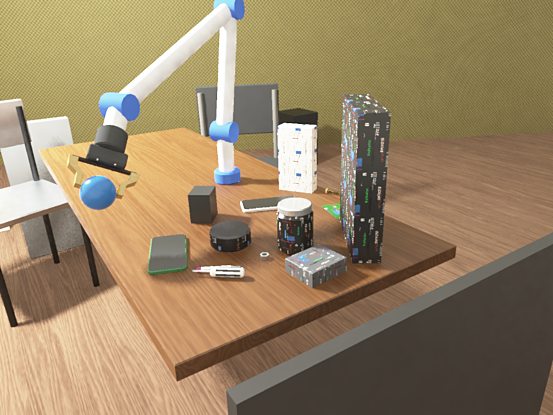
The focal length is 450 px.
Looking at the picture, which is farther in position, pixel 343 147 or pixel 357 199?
pixel 343 147

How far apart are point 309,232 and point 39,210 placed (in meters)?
1.421

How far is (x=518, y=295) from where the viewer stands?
0.634 metres

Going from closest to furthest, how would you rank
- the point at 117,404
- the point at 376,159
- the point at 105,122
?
the point at 376,159 < the point at 105,122 < the point at 117,404

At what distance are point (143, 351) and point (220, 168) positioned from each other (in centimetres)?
85.4

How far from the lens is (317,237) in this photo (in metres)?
0.950

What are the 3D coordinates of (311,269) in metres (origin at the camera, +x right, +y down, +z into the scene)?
(0.060, 0.107, 0.772)

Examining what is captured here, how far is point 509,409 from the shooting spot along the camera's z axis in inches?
29.57

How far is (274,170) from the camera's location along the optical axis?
138.8 centimetres

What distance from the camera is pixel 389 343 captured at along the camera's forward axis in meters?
0.492

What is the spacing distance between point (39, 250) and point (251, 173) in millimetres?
1638

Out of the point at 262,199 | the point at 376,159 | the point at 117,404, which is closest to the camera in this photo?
the point at 376,159

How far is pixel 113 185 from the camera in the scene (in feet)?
2.828

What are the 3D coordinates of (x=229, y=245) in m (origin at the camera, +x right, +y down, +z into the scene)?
(-0.093, 0.076, 0.891)

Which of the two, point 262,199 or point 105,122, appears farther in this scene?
point 262,199

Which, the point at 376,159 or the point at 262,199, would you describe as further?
the point at 262,199

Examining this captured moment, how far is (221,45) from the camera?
1.195 metres

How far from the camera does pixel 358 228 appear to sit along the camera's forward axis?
815 mm

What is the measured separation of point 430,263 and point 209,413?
0.930 metres

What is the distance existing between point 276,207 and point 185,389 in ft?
2.655

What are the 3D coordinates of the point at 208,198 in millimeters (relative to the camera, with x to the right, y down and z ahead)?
(-153, -19, 1008)

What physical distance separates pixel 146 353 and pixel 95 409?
0.279 meters

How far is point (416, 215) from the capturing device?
2796mm
